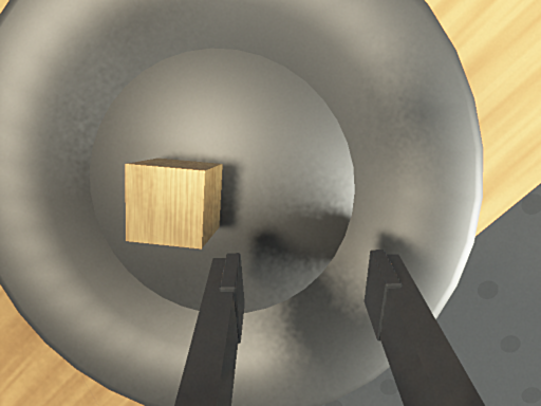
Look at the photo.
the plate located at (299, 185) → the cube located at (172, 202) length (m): 0.055
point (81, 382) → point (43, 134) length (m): 0.132
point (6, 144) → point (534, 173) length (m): 0.225
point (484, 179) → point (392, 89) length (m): 0.059
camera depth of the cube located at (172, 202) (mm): 126
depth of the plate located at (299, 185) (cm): 15.0
